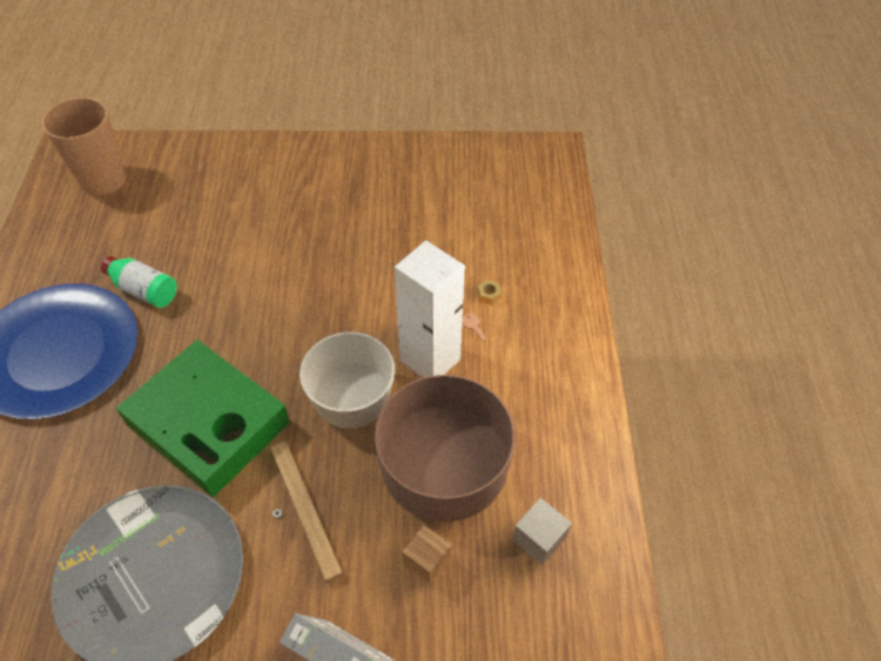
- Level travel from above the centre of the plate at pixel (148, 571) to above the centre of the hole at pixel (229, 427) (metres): 0.20
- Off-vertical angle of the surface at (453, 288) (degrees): 0
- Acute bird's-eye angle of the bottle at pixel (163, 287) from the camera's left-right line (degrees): 28
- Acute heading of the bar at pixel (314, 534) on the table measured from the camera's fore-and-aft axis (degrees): 27
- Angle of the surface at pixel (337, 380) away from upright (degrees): 90
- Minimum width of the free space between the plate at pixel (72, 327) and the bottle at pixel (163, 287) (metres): 0.01
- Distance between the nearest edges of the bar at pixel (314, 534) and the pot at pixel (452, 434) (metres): 0.09
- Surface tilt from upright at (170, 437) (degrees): 88
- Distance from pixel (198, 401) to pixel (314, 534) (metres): 0.24
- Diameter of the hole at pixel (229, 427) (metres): 0.04
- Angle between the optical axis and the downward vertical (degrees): 36
